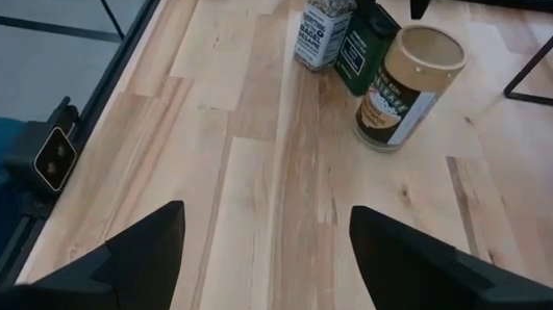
[request] I'm aiming for the black metal frame rail: left or right from here?
[reply] Left
[request] what's the forward distance to the white label near (322,31) from the fingertips along the gripper's pointing direction
(in millimetres)
[reply] 298 millimeters
[request] How much do the fingers need to go left or right to get in line with the dark label near (407,85), in millimetres?
[reply] 131 millimeters right
[request] Am I, at my fingertips, closer than 400 millimeters to the dark green square tin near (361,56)?
[reply] Yep
[request] which way to nudge the arm for the white label near (322,31), left or right
[reply] Right
[request] Still short of the black metal frame rail after the jaws advance 600 millimeters straight ahead?
[reply] Nope
[request] How far must the jaws travel forward to reach the level of the dark label near (407,85), in millimetres?
[reply] 187 millimeters
